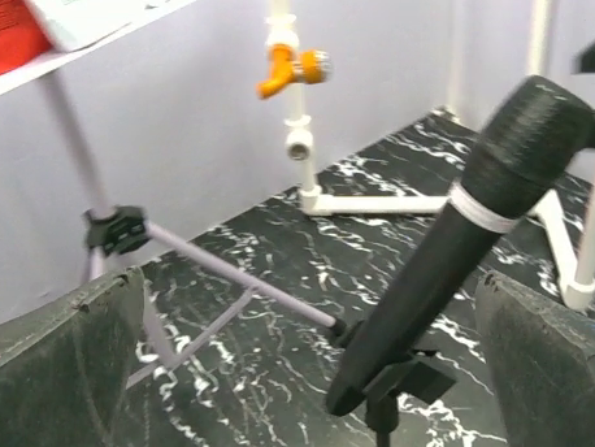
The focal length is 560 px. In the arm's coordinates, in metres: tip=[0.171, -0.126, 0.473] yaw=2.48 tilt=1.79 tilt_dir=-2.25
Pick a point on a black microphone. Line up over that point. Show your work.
Black microphone: pixel (534, 135)
Going straight down, the gripper lands: below the picture
Offset right in the picture ≈ 0.097 m
Offset up in the picture ≈ 0.107 m
Picture right, in the arm's axes = (cos(yaw), sin(yaw)) = (cos(2.48), sin(2.48)) = (-0.789, 0.614)
Picture up, in the arm's axes = (-sin(yaw), cos(yaw)) = (-0.614, -0.789)
Move = offset right * picture right + offset up * picture up = 0.097 * (-0.789, 0.614) + 0.107 * (-0.614, -0.789) = (-0.142, -0.025) m
Goal = tip + move = (0.171, -0.126) + (-0.142, -0.025) = (0.029, -0.151) m
Distance to move = sqrt((-0.142)^2 + (-0.025)^2) = 0.144 m
Lined up to begin with (within 0.02 m)? 0.144 >= 0.02, so no
